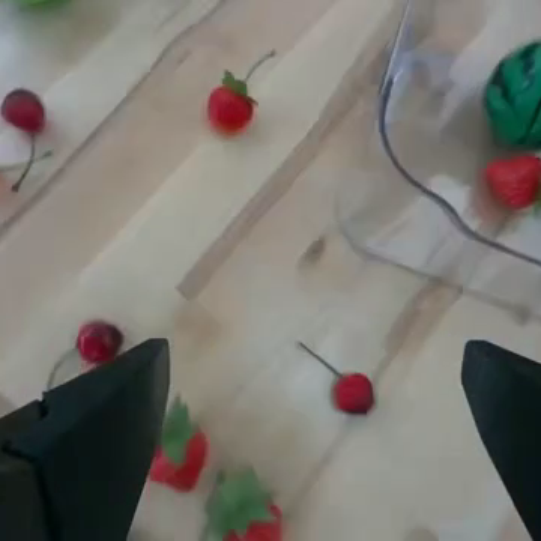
[request] What's the move from fingertips to the cherry seen at (353, 394), per gripper axis (cm)? Return JSON. Count left and down and forward as positive.
[reply] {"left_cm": -3.1, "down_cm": 8.9, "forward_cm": 12.0}
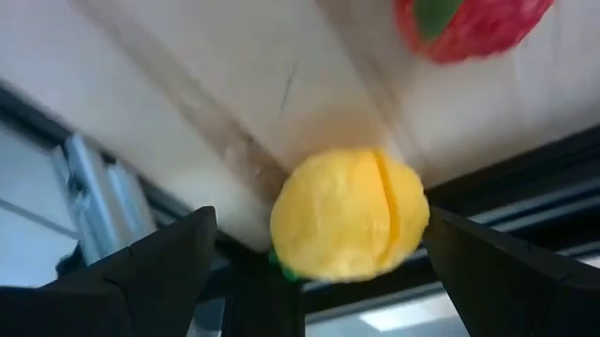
[request] What's the move from fingertips to the yellow fruit seen at (350, 214), per gripper axis (cm)? Return JSON. Positive means left and down and forward.
[reply] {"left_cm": -0.6, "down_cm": -0.7, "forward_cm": -1.0}
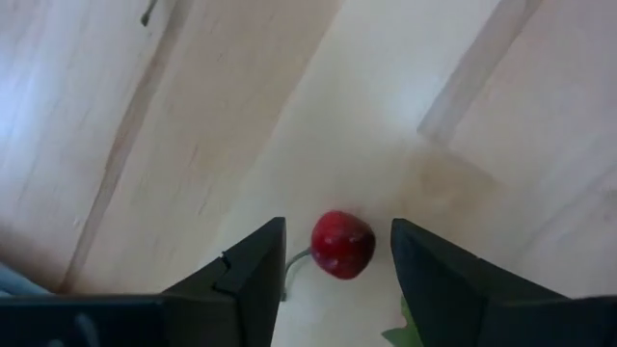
[request] What's the move from fingertips to the shiny round red cherry seen at (341, 244), per gripper axis (cm)? Return JSON. Use signs: + is left and down and forward.
[reply] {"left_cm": 0.0, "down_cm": 0.3, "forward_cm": -0.5}
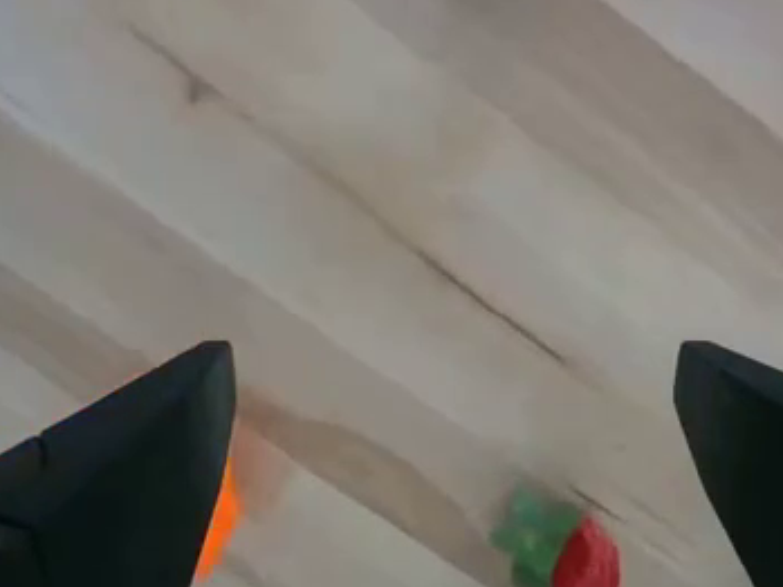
[request] What's the move from fingertips to the strawberry, per gripper axis (cm)? Return JSON. Positive means left and down and forward.
[reply] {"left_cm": -3.8, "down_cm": 11.4, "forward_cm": 8.0}
